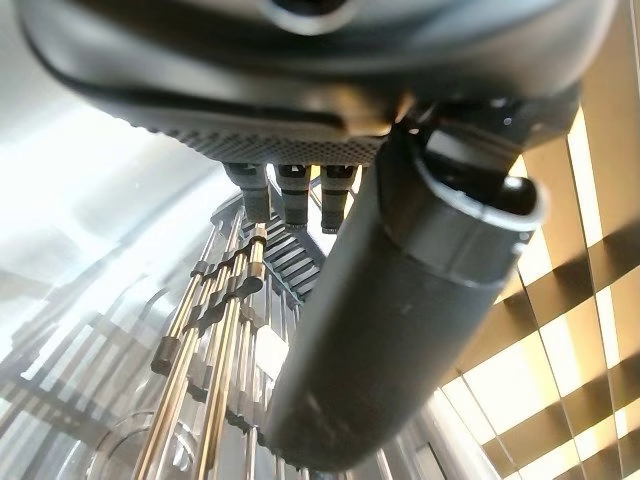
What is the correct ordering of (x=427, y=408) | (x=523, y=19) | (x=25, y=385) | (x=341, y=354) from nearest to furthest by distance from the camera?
(x=523, y=19) → (x=341, y=354) → (x=25, y=385) → (x=427, y=408)

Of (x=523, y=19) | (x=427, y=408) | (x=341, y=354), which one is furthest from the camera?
(x=427, y=408)

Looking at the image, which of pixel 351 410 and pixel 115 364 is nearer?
pixel 351 410

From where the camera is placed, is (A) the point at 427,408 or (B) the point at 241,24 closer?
(B) the point at 241,24

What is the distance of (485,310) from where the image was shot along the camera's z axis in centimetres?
6.2

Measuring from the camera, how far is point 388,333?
0.060 m

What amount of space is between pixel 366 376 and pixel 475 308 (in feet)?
0.085

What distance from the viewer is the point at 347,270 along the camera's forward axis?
6.2 cm

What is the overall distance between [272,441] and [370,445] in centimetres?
2.7

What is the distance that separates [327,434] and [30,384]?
1.070 ft

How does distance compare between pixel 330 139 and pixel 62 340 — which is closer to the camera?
pixel 330 139

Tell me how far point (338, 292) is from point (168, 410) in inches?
5.57

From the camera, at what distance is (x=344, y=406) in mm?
68

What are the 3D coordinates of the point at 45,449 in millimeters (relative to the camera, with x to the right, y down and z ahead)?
(-232, 157, 245)

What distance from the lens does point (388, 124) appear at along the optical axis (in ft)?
0.216

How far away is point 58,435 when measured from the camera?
0.258m

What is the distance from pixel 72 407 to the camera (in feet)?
0.914

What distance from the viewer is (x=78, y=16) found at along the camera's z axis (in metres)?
0.042

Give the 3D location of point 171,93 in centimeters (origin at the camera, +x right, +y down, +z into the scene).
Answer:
(-2.9, -2.9, 5.6)

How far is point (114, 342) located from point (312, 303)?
375 mm

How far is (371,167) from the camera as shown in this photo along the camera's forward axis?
6.3 cm

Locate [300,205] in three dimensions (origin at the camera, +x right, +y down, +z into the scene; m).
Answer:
(-0.017, -0.025, 0.158)
